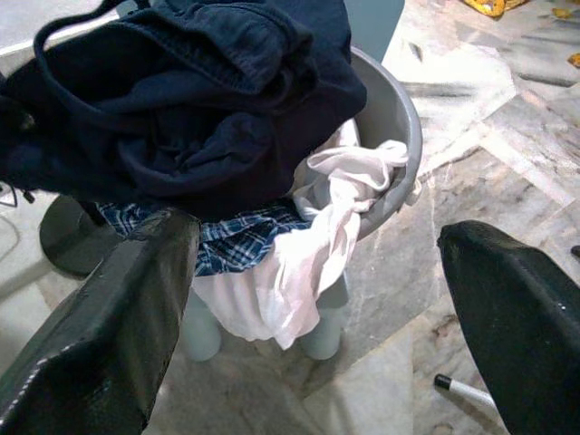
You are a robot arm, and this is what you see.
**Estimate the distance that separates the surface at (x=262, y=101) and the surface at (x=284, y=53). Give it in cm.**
3.5 cm.

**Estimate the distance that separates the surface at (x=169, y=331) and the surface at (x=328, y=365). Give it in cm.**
78.8 cm.

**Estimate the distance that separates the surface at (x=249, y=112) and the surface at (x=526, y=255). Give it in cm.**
22.0 cm.

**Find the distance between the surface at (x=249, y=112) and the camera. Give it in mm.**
264 mm.

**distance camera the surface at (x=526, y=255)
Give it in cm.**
7.2 cm.

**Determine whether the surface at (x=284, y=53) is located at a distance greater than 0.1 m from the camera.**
Yes.

